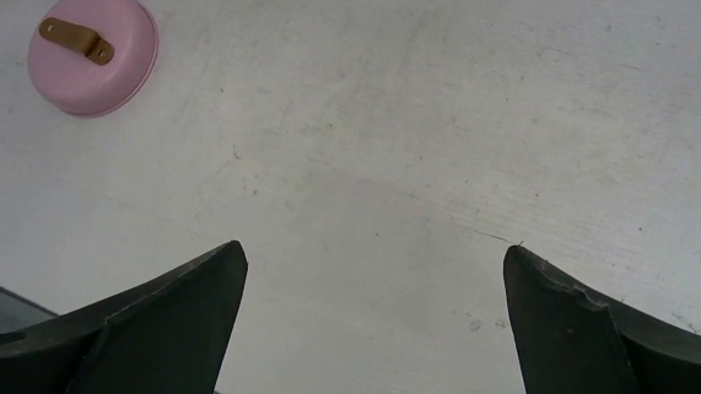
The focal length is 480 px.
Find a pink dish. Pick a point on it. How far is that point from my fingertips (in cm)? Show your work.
Where the fingertips would meet: pixel (372, 257), depth ≈ 14.9 cm
Pink dish: pixel (69, 76), depth ≈ 37.9 cm
Forward = object depth - fingertip depth = 37.9 - 14.9 = 23.0 cm
Right of the fingertips ≈ -25.2 cm
Down from the fingertips ≈ -11.8 cm
Total distance = √(forward² + right² + down²) = √(23.0² + (-25.2)² + (-11.8)²) = 36.1 cm
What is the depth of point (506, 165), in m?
0.31
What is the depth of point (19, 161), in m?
0.40
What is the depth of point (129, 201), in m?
0.37
